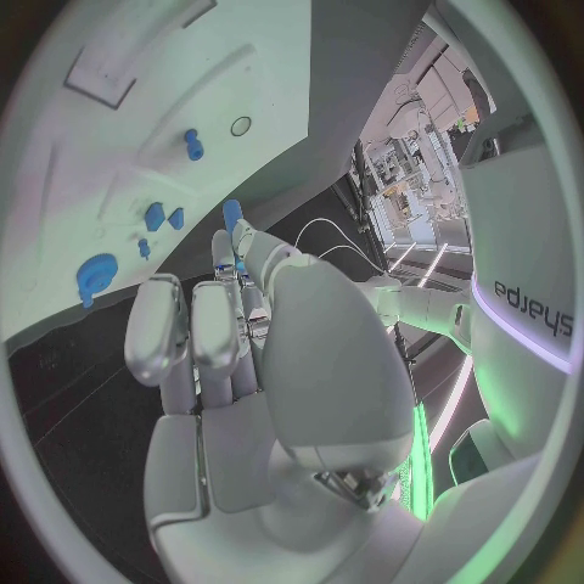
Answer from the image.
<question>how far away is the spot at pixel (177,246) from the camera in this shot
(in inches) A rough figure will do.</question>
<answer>roughly 11 inches</answer>
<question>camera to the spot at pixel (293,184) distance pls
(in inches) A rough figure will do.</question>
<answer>roughly 15 inches</answer>
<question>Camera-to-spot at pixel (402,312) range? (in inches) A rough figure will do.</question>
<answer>roughly 15 inches</answer>
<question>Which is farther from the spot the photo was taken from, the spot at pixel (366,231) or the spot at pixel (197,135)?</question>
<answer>the spot at pixel (366,231)</answer>
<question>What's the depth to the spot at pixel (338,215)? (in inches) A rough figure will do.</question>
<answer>roughly 25 inches</answer>
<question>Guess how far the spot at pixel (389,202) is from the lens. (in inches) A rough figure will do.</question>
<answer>roughly 107 inches</answer>
